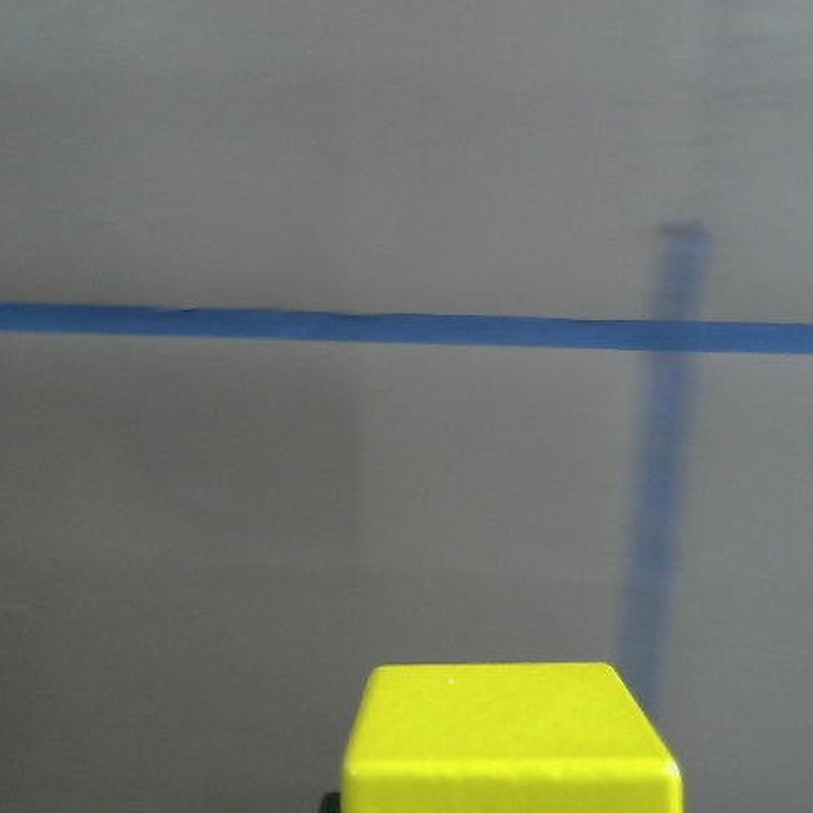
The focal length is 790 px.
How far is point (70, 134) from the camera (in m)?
0.26
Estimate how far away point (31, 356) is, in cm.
25.7
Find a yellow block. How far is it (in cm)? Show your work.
Position in the image: (459, 737)
Endpoints: (351, 738), (659, 738)
Size in the image = 659 - 351 = 308 px
Physical size ≈ 4.8 cm
Distance from the camera = focal length * physical size / size in the image = 790 * 4.8 / 308 = 12.3 cm
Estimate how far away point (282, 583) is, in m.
0.26
